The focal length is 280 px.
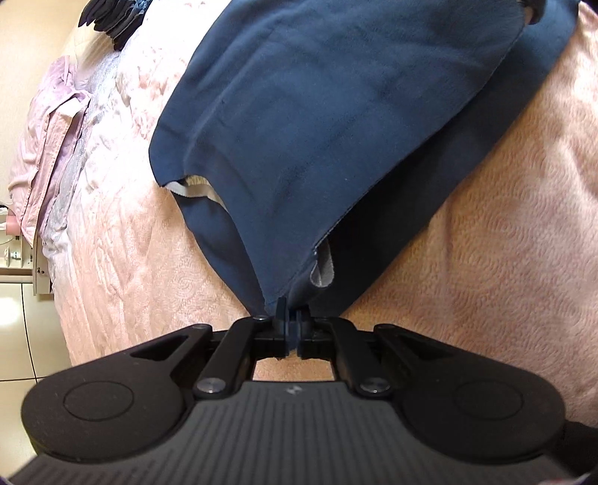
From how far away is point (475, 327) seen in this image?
0.391 feet

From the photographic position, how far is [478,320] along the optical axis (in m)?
0.118

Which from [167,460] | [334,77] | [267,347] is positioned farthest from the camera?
[334,77]

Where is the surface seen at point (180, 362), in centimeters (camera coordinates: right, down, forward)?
(-3.3, 3.5, 6.7)

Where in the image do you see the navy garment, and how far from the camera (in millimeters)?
[336,112], 132 millimeters

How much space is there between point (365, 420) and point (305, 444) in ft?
0.047

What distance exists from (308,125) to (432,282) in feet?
0.346

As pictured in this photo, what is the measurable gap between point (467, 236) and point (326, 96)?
0.104 meters

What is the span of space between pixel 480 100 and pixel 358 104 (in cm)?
6.7

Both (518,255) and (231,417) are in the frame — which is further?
(518,255)

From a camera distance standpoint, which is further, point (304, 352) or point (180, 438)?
point (304, 352)

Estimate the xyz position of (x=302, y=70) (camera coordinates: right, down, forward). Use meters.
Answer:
(0.003, -0.096, 0.138)

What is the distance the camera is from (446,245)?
0.425 ft

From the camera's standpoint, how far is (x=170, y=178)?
8.45 inches

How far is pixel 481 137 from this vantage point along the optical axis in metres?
0.112

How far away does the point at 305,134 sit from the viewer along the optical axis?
0.452 ft

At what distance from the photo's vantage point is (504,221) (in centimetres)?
11.0

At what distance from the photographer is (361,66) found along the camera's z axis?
0.128m

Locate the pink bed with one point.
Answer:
[505,243]
